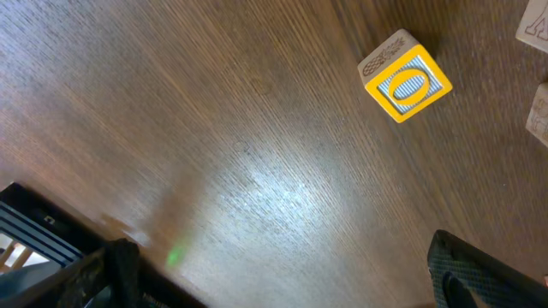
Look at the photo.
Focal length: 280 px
What horizontal-and-vertical displacement aligns the gripper with the cube at column 532, row 33? Measure in mm. Reply in plain English.
Answer: You'd go 124 mm right and 66 mm up.
Could you tell me how far to the left or right the block at column 404, row 79 is from the fingers? Measure in mm. Reply in plain English.
Answer: It comes to 63 mm right.
How much up-down offset separates the block at column 404, row 79 from the TCP's approach line in the tool frame? Measure in mm. Reply in plain English.
Answer: Jog 46 mm up.
